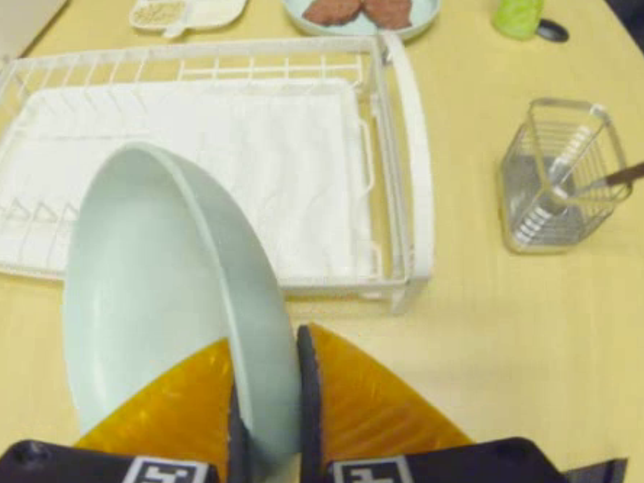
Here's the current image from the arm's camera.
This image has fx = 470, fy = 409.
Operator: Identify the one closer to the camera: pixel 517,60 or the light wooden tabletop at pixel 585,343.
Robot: The light wooden tabletop at pixel 585,343 is closer to the camera.
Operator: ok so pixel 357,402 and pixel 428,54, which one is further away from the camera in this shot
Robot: Farther: pixel 428,54
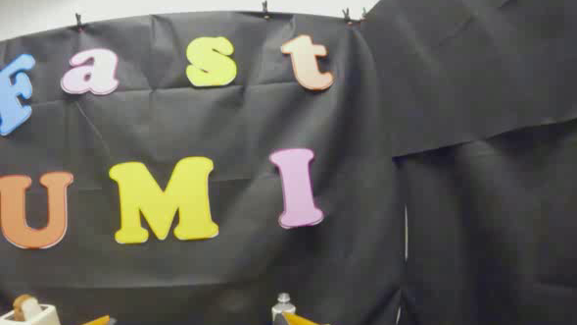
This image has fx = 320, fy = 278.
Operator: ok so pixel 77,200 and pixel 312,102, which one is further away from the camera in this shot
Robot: Farther: pixel 312,102
